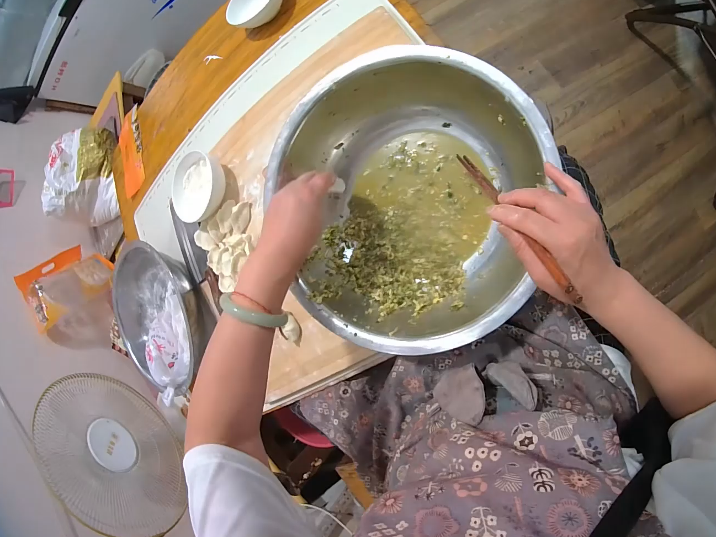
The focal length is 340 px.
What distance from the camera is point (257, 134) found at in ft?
1.814

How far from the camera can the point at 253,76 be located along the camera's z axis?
57.3cm

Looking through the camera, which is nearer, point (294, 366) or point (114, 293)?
point (294, 366)

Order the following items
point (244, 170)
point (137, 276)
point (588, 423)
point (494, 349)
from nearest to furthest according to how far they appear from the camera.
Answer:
point (588, 423) → point (494, 349) → point (244, 170) → point (137, 276)

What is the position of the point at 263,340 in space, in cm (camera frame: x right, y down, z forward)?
(-9.5, 7.0, 32.2)

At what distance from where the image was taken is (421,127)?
0.433 metres

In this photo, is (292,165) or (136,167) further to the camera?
(136,167)

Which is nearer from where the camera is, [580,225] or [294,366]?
[580,225]

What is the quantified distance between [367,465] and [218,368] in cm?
34.4

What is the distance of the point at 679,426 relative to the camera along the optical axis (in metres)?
0.172

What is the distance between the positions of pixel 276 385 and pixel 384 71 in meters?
0.547

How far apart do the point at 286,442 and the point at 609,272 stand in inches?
37.69

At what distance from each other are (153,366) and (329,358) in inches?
15.37

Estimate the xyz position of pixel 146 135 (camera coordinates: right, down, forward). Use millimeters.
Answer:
(-592, -340, 740)

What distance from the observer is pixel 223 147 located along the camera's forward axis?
58.3 centimetres

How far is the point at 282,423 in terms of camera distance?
0.966 m

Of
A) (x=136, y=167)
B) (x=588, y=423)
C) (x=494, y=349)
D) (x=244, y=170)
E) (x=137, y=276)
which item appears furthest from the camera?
(x=136, y=167)

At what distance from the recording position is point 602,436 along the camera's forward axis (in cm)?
19.2

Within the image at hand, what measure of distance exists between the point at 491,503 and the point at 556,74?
3.565 ft

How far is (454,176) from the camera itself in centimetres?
42.9

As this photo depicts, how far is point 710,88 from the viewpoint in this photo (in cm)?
53.6

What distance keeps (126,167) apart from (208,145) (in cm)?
39.1

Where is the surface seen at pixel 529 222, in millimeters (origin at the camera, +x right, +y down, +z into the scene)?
(131, -35, 235)
